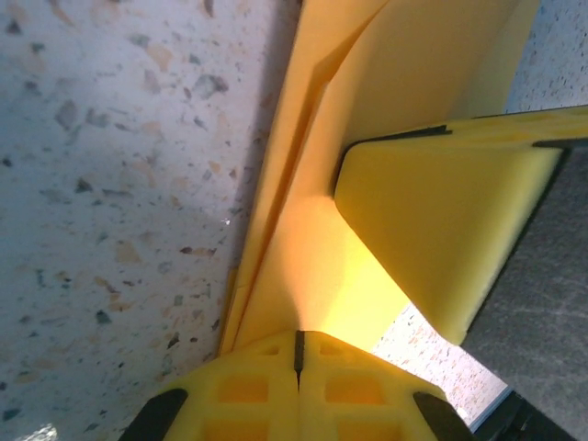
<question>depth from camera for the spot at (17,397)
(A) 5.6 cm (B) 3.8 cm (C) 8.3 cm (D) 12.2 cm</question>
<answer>(A) 5.6 cm</answer>
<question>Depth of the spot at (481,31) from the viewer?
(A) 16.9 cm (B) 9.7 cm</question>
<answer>(B) 9.7 cm</answer>
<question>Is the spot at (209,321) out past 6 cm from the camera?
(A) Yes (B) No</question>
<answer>(A) Yes</answer>
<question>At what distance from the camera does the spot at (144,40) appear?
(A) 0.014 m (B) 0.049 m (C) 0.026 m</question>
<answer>(B) 0.049 m</answer>
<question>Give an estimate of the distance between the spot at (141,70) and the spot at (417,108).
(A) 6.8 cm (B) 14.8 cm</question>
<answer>(A) 6.8 cm</answer>
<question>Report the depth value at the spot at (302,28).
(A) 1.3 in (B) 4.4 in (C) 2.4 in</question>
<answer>(C) 2.4 in</answer>
